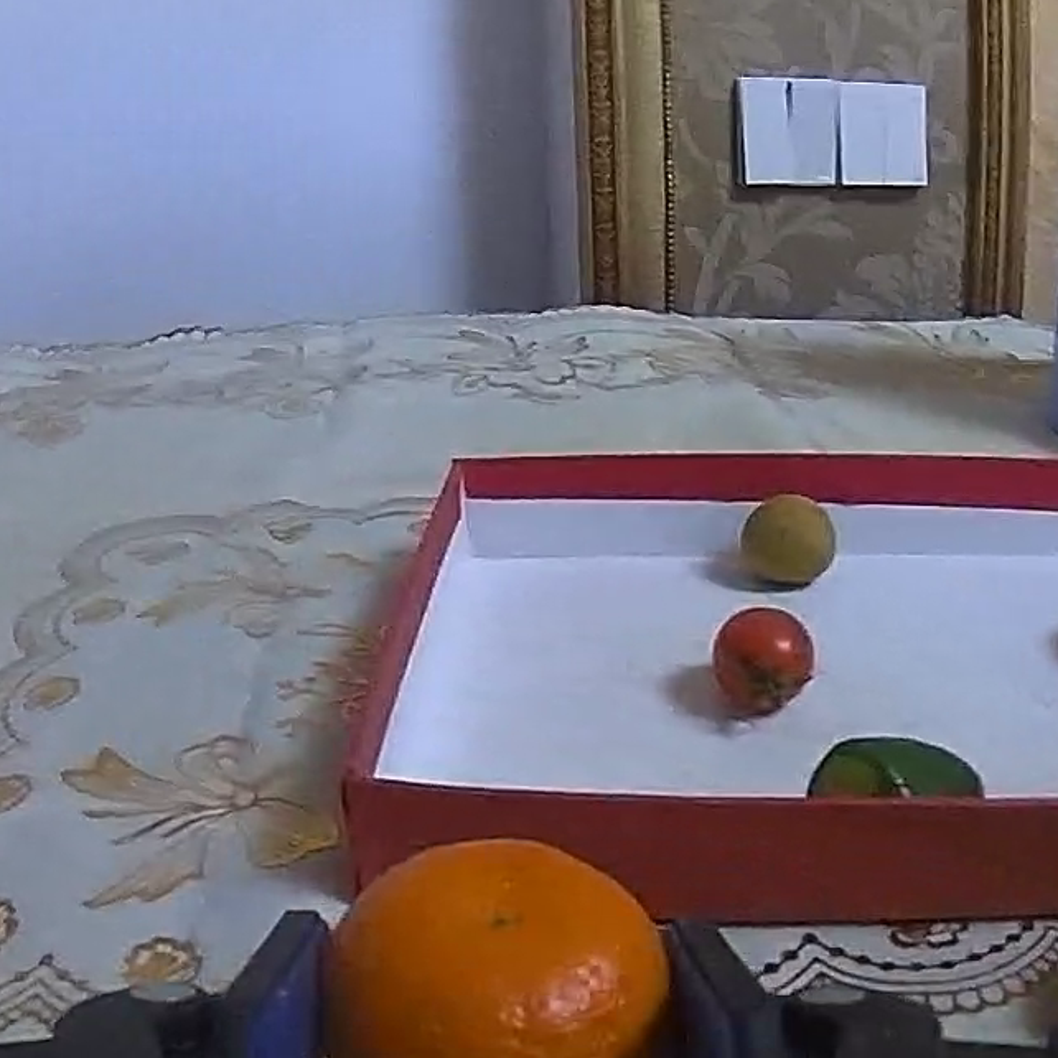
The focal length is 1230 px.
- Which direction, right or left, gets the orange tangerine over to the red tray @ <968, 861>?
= right
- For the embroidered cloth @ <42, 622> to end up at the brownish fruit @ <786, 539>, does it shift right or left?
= right
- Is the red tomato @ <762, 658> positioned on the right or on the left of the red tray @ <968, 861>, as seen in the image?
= left
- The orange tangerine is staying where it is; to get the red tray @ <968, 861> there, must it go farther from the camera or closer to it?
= closer
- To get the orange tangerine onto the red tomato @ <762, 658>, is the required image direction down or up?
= up
